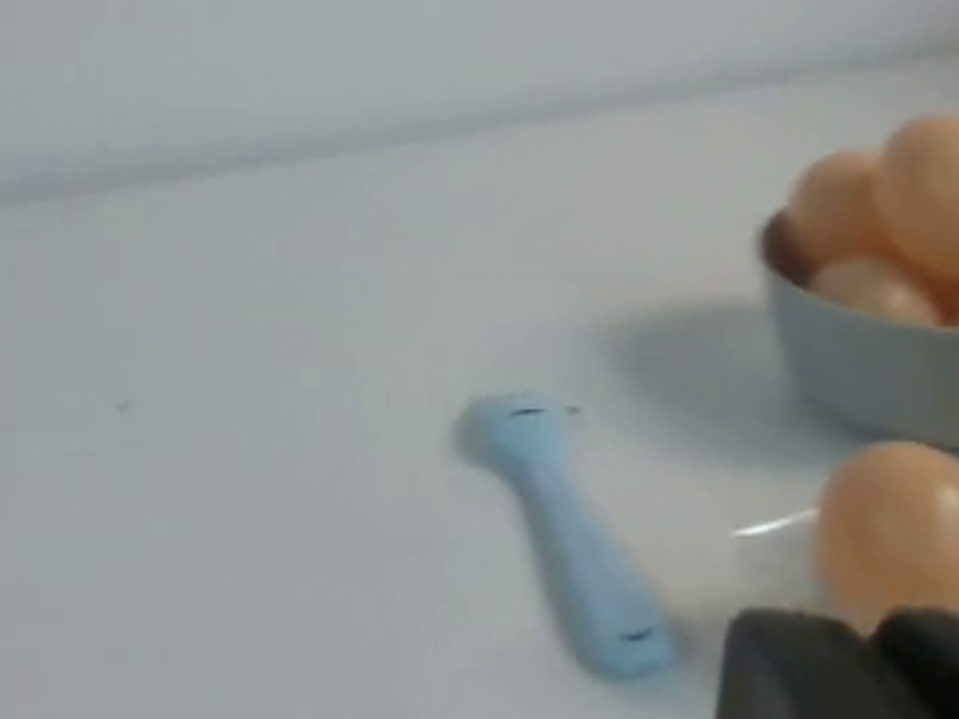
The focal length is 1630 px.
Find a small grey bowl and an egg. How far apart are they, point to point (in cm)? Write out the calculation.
Small grey bowl: at (946, 386), depth ≈ 50.7 cm
Egg: at (952, 192), depth ≈ 50.5 cm
Difference in the image plane ≈ 5.9 cm
Depth difference = 50.7 − 50.5 = 0.2 cm
Total distance = √(difference in the image plane² + depth difference²) = √(5.9² + 0.2²) = 5.9 cm
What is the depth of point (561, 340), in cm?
62.2
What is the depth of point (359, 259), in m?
0.719
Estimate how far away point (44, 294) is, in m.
0.724
